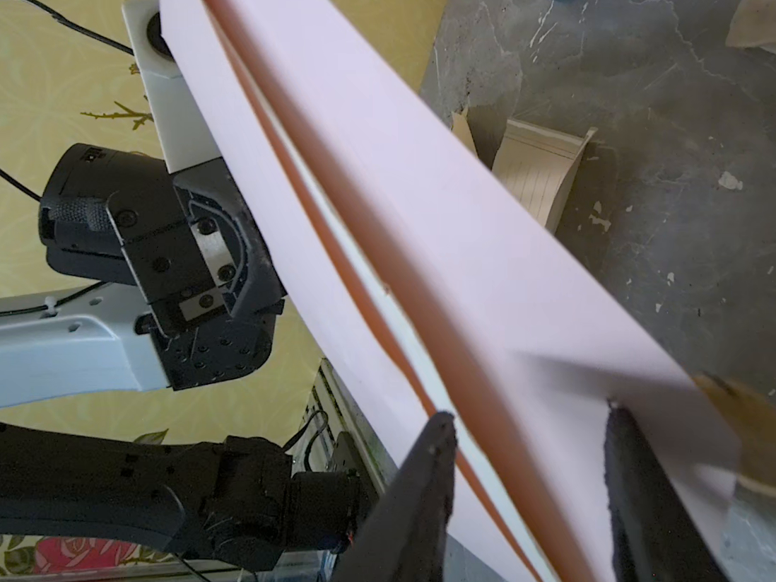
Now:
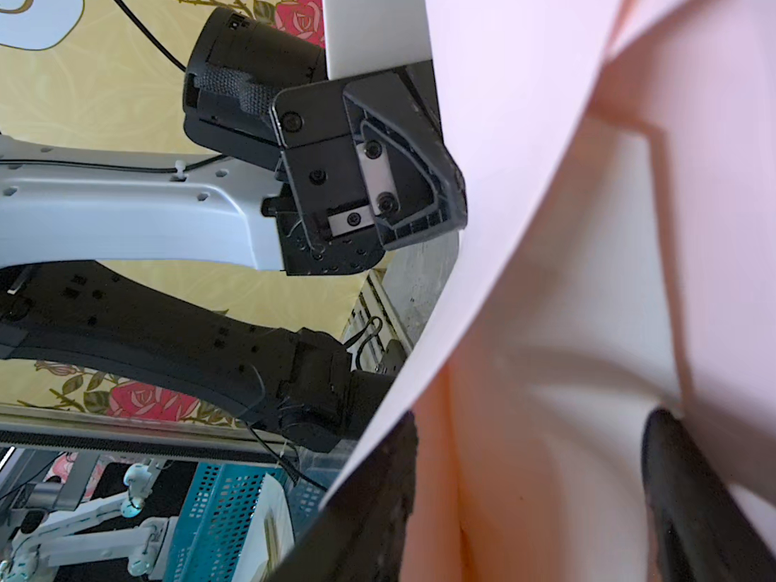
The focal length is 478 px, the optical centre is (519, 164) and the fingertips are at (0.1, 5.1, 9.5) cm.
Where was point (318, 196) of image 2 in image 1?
[163, 283]
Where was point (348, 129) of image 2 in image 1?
[181, 215]
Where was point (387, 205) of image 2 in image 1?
[227, 274]
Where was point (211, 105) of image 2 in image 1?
[69, 234]
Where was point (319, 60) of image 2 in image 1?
[164, 169]
